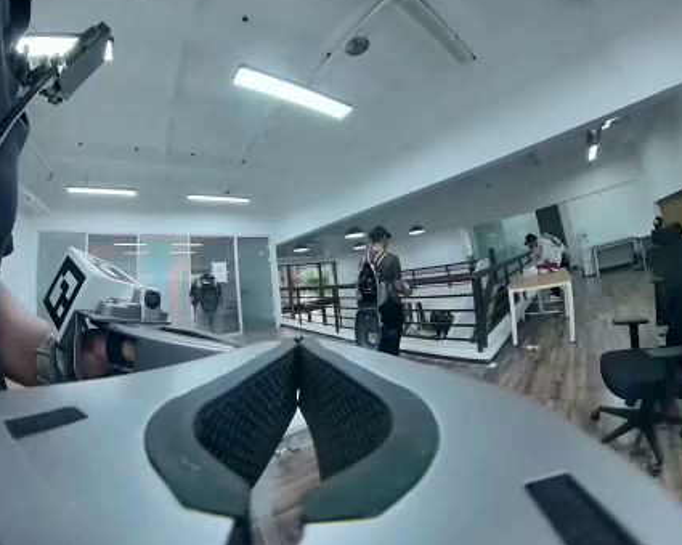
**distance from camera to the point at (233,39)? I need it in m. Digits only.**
1.552

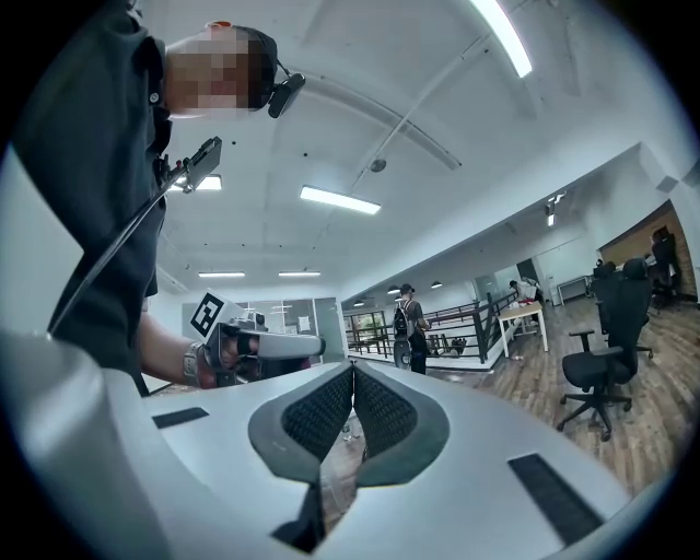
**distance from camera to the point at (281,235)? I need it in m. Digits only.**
3.871

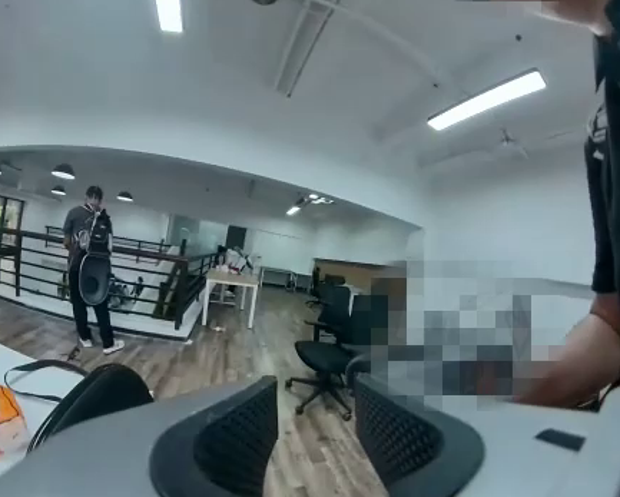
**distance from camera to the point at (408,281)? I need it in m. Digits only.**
3.762

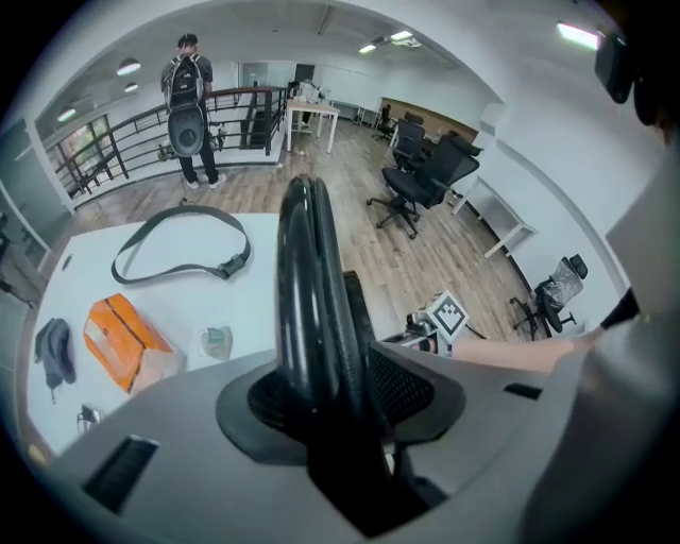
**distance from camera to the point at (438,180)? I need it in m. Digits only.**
1.347

